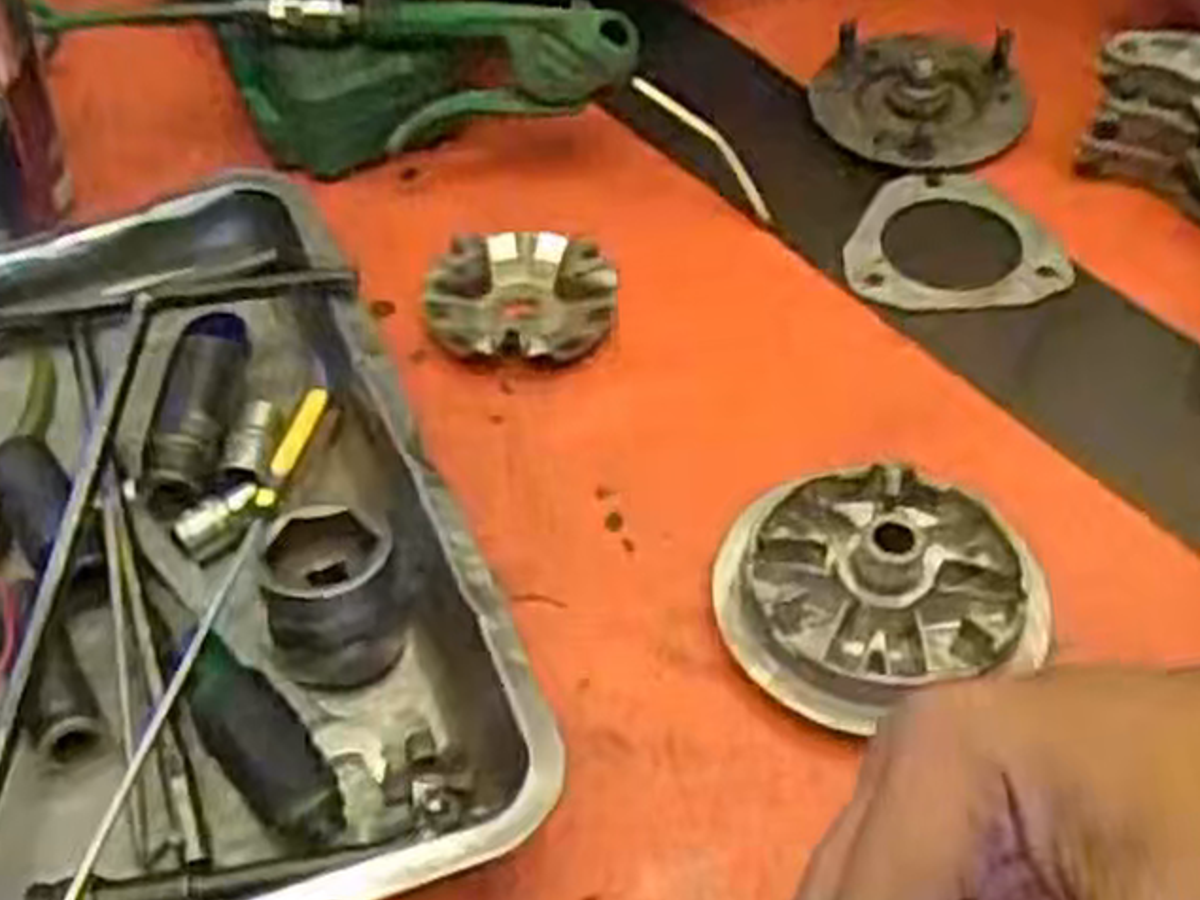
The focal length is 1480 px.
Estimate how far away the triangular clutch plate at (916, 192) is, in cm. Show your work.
Opposite edges: (841, 263), (1073, 264)
True size ≈ 11.0 cm
Size in pixels = √((1073 − 841)² + (264 − 263)²) = 232 px
Distance from the camera = focal length × true size / size in pixels = 1480 × 11.0 / 232 = 70.2 cm
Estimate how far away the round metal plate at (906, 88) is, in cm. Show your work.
Opposite edges: (806, 94), (1032, 104)
True size ≈ 11.6 cm
Size in pixels = √((1032 − 806)² + (104 − 94)²) = 226 px
Distance from the camera = focal length × true size / size in pixels = 1480 × 11.6 / 226 = 76.0 cm
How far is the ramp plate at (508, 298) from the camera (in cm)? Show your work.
Opposite edges: (421, 298), (617, 298)
True size ≈ 9.1 cm
Size in pixels = 617 − 421 = 196 px
Distance from the camera = focal length × true size / size in pixels = 1480 × 9.1 / 196 = 68.7 cm
